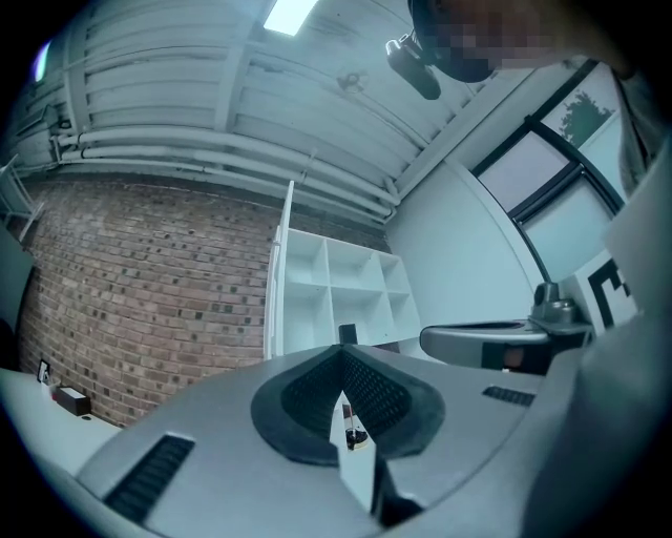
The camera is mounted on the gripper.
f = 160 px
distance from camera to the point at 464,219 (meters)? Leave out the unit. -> 1.075
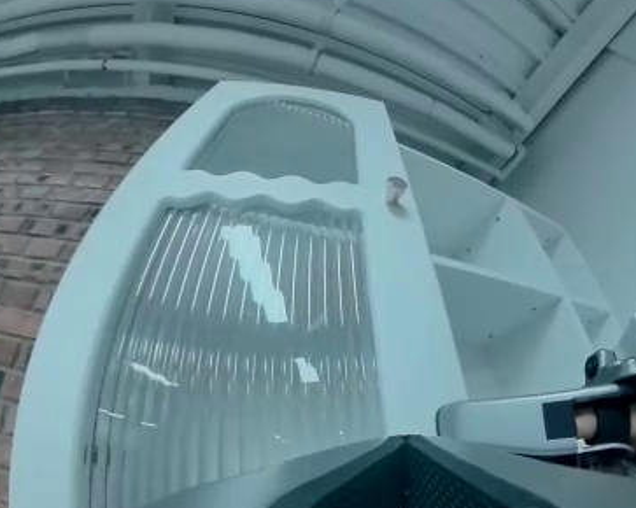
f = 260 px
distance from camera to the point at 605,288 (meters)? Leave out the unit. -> 0.605
